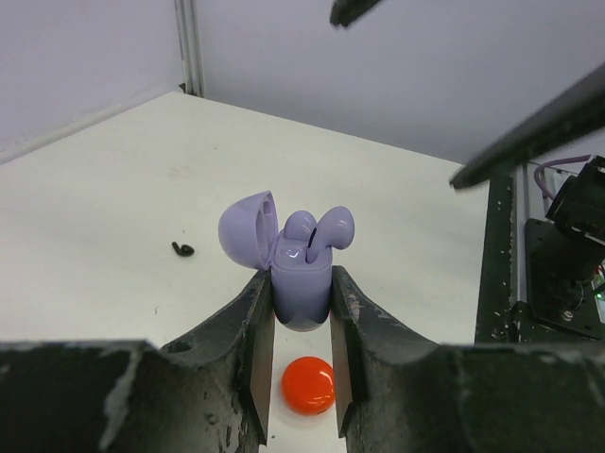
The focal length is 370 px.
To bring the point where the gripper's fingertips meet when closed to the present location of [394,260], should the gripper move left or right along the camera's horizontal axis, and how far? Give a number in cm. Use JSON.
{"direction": "right", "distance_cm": 11.0}

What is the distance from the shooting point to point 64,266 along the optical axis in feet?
1.339

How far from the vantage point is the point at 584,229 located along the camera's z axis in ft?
1.220

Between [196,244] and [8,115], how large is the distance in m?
0.383

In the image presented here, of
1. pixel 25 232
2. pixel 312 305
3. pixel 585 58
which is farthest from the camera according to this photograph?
pixel 585 58

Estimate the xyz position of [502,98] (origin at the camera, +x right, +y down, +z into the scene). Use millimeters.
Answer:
(344, -226, 647)

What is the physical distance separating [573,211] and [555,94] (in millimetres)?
349

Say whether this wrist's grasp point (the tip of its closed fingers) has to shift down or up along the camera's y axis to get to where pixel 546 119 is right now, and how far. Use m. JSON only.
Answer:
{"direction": "up", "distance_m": 0.046}

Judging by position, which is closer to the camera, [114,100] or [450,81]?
[450,81]

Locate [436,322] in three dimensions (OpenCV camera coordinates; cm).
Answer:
(13.6, 10.2, 38.9)

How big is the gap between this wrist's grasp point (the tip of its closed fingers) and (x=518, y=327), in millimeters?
341

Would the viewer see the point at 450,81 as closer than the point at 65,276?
No

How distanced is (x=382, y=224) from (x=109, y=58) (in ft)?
1.927

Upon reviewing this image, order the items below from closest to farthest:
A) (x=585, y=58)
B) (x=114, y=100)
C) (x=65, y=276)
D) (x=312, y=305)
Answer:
1. (x=312, y=305)
2. (x=65, y=276)
3. (x=585, y=58)
4. (x=114, y=100)

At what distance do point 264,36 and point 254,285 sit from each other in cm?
76.4

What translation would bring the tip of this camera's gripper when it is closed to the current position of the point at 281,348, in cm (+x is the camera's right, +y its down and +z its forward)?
(-2.3, 9.8, 20.1)

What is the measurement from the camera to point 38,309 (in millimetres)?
363

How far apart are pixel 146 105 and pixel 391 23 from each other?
514mm

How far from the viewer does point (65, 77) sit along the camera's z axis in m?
0.614

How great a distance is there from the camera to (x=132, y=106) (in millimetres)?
755

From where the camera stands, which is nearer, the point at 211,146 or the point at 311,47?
the point at 211,146

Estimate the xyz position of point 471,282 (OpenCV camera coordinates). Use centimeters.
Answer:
(19.5, 6.8, 44.0)

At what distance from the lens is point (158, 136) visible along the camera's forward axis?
26.12 inches

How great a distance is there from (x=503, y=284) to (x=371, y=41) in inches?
19.24

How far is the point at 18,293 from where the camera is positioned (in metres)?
0.376

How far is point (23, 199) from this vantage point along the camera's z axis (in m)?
0.494

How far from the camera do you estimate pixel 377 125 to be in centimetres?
77.0
